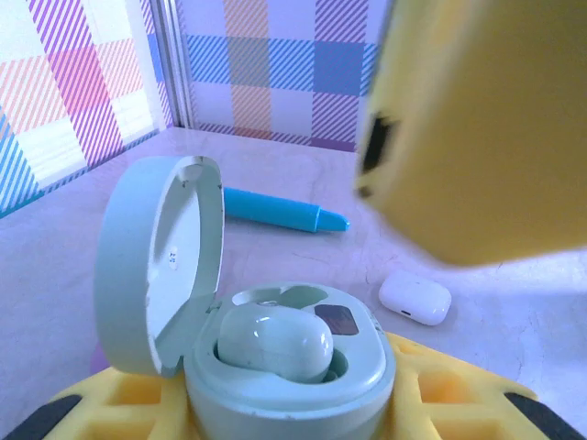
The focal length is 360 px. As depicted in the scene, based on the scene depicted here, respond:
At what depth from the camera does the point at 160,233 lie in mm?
72

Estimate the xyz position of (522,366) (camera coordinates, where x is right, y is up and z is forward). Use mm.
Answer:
(183, -114, 279)

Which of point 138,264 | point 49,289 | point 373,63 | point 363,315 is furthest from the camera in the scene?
point 373,63

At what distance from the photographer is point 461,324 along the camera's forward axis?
1.025 feet

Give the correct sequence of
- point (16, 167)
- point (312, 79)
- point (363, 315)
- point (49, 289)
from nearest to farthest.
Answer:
point (363, 315)
point (49, 289)
point (16, 167)
point (312, 79)

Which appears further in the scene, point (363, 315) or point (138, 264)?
point (363, 315)

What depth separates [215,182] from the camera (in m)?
0.090

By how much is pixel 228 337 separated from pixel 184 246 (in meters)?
0.031

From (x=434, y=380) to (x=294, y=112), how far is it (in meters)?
0.684

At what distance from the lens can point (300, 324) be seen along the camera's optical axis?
63mm

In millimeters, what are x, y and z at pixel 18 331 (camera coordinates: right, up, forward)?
(-235, -96, 310)

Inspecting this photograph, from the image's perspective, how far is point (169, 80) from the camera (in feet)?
2.423

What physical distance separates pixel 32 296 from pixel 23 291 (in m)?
0.015

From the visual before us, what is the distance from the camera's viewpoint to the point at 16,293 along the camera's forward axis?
0.347 m

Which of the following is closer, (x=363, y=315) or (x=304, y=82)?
(x=363, y=315)

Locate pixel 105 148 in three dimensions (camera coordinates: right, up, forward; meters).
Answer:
(-0.322, 0.129, 0.628)

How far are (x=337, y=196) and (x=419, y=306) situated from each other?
22.2 centimetres

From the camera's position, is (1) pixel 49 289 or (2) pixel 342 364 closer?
(2) pixel 342 364

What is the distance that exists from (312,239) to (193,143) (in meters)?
0.359

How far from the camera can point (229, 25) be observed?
2.182 feet

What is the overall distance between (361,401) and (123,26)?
737 mm

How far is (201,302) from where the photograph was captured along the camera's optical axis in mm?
91

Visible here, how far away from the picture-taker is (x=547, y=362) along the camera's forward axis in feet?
0.924
